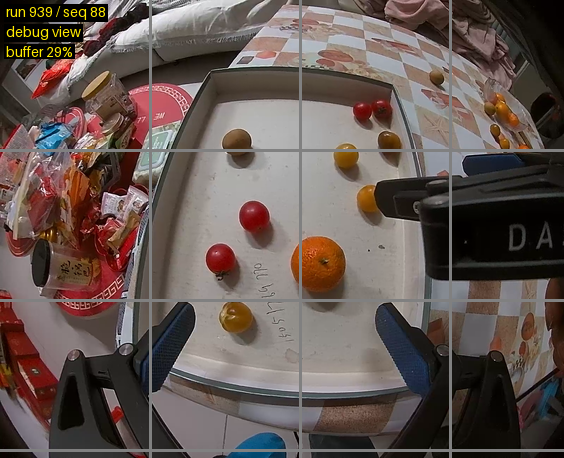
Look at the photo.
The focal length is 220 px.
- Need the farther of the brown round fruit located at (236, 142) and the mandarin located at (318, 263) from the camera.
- The brown round fruit.
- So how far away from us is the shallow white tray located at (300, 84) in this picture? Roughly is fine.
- Approx. 20 cm.
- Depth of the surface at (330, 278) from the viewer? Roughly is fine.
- Approx. 13 cm.
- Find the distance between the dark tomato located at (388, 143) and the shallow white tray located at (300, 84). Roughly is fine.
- Approx. 12 cm.
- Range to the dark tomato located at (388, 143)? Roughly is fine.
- Approx. 17 cm.
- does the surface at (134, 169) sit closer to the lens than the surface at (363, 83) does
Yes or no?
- No.
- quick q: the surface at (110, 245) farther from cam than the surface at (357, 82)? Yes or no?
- Yes.
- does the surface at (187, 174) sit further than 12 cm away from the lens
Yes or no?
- Yes.
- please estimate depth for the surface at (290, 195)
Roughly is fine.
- Approx. 18 cm.
